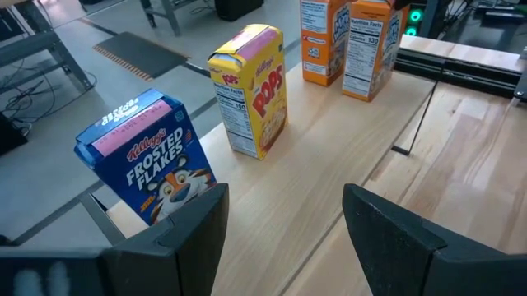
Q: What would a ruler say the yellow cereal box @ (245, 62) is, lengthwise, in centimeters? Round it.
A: about 13 cm
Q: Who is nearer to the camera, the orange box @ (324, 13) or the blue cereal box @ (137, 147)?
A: the blue cereal box
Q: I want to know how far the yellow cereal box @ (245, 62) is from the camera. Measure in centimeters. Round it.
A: about 23 cm
